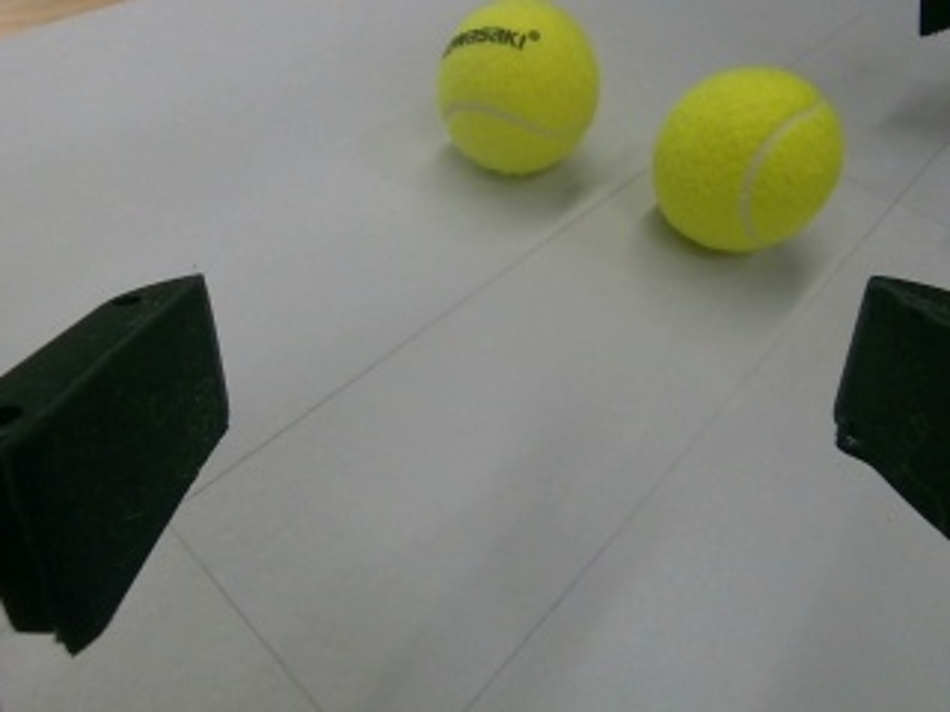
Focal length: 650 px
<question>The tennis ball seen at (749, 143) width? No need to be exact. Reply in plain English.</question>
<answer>It measures about 6 centimeters.</answer>
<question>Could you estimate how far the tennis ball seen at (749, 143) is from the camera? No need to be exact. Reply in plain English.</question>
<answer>Depth: 21 centimeters.</answer>
